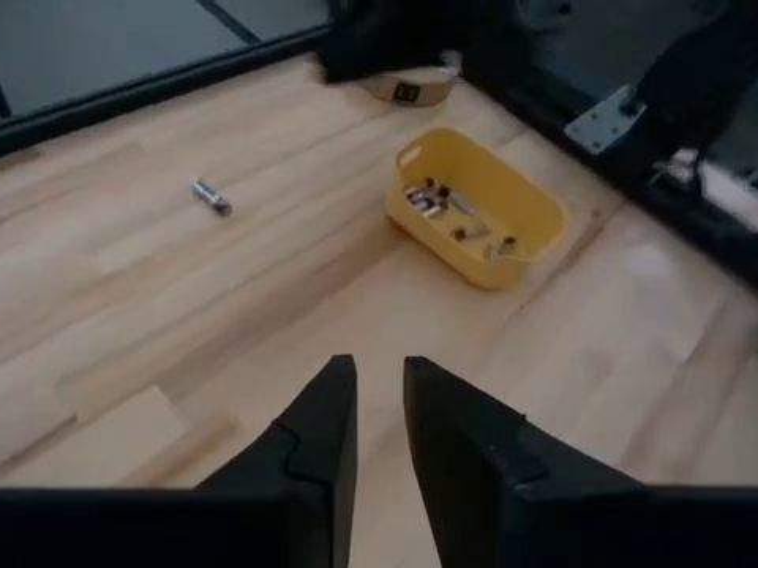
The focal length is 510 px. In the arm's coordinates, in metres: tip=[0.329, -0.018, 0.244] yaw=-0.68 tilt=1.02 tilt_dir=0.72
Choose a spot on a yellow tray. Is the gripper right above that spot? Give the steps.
Yellow tray: at (520, 210)
Where the gripper would land: (235, 563)
Gap right in the picture ≈ 0.232 m
Gap up in the picture ≈ 0.309 m
Picture right, in the arm's axes = (cos(yaw), sin(yaw)) = (cos(-0.68), sin(-0.68)) = (0.778, -0.629)
Picture up, in the arm's axes = (-sin(yaw), cos(yaw)) = (0.629, 0.778)
Move = gap right × picture right + gap up × picture up = 0.232 × (0.778, -0.629) + 0.309 × (0.629, 0.778) = (0.375, 0.094) m
Target = tip + move = (0.329, -0.018) + (0.375, 0.094) = (0.704, 0.076) m
Distance to move = √(0.375² + 0.094²) = 0.387 m
Lined up (within 0.02 m)? 0.387 ≥ 0.02, so no
